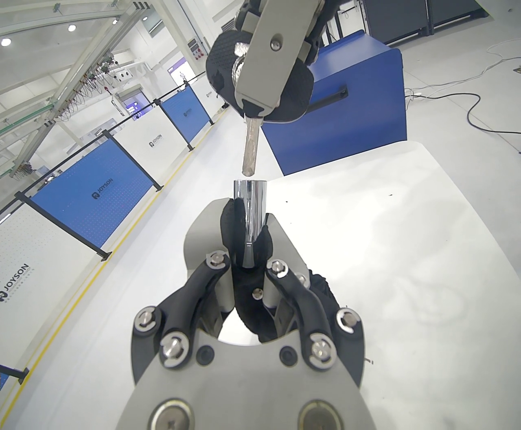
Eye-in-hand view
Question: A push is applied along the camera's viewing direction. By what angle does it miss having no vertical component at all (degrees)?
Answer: 36

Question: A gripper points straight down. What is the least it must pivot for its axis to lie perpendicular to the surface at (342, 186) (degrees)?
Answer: 0

